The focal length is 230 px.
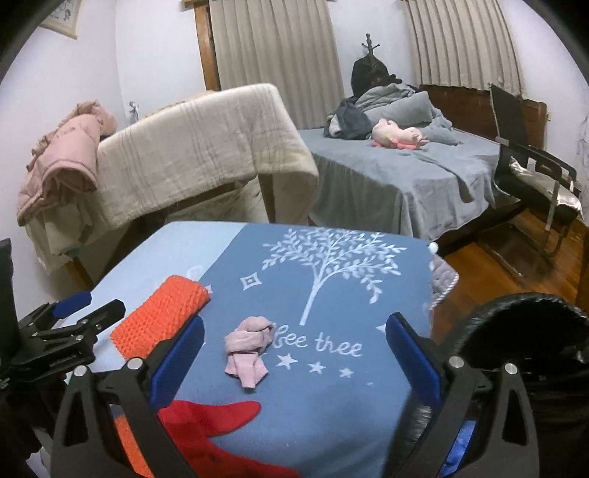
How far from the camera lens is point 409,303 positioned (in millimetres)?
226

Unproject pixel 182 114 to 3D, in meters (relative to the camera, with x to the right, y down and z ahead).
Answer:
(-0.298, -0.364, 0.467)

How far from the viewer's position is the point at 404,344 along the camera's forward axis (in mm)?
86

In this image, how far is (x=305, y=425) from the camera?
0.467 ft

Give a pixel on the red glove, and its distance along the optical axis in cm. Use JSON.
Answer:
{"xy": [206, 423], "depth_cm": 13.7}

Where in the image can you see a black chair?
(534,173)

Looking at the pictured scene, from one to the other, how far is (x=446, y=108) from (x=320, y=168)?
2185 millimetres

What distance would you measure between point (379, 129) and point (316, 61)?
1.89 meters

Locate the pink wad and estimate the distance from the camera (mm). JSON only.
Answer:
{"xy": [249, 348], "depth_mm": 188}

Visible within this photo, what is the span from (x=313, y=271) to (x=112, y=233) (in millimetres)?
1753

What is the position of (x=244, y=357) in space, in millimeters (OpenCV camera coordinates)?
(-45, 95, 184)

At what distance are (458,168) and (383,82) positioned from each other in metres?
1.04

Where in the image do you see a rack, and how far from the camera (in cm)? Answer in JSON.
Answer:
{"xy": [199, 147], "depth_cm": 53.1}

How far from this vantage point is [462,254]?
0.95 metres

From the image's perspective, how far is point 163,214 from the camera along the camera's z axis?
191.0 centimetres

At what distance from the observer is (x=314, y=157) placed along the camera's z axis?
1.21 m

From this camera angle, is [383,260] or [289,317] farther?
[383,260]

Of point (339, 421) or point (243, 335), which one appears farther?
point (243, 335)

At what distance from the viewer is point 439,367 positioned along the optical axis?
0.06 metres

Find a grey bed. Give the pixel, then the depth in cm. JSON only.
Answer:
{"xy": [398, 177], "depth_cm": 69.2}

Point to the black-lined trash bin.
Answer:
[523,331]

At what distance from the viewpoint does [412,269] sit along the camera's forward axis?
0.27 meters

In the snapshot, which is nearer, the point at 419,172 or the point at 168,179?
the point at 168,179
